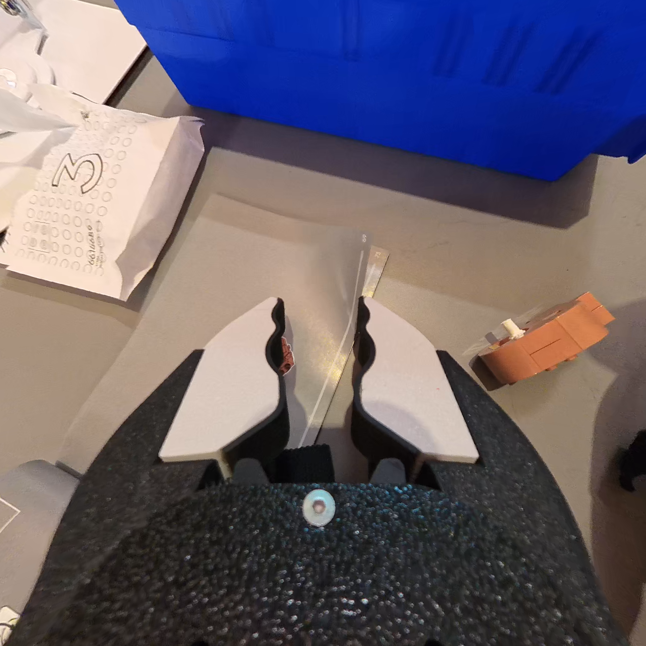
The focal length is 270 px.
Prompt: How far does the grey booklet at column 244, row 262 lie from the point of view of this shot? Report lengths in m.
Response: Around 0.172 m.

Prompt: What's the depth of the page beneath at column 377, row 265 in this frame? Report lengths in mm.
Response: Looks like 162 mm.

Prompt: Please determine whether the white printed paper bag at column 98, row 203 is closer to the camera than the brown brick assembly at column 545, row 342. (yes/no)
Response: No.

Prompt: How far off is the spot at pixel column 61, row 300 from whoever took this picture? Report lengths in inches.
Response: Depth: 7.0 in.

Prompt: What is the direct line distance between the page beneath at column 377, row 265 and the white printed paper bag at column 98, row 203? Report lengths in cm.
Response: Best guess: 16.8 cm.

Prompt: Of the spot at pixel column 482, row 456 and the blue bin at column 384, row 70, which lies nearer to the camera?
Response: Closer: the spot at pixel column 482, row 456

